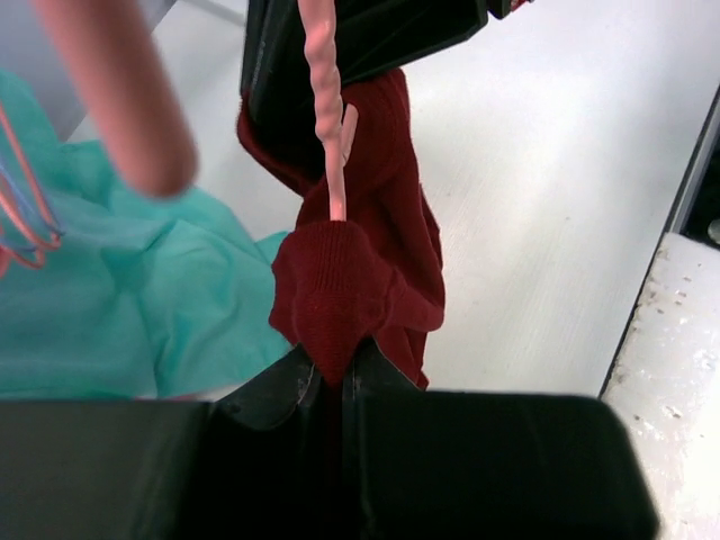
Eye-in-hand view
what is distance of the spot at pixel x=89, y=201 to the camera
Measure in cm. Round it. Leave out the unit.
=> 48
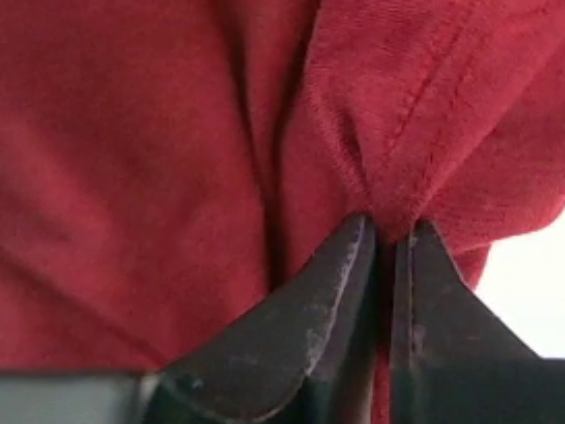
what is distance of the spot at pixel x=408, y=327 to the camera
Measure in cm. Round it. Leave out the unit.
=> 10
